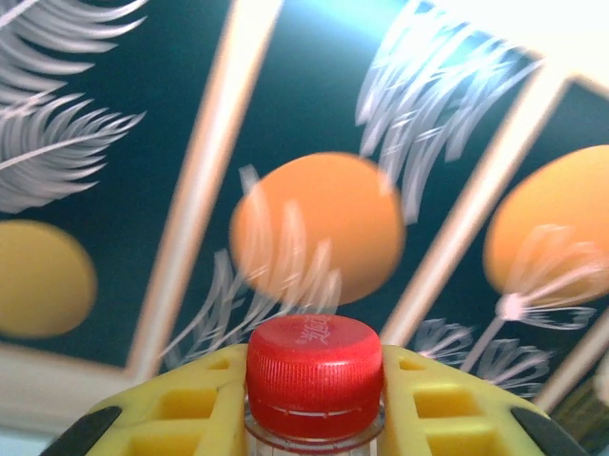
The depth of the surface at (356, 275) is 53.6 centimetres.
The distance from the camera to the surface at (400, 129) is 45.6 centimetres.
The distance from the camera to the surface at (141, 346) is 55.0 centimetres.
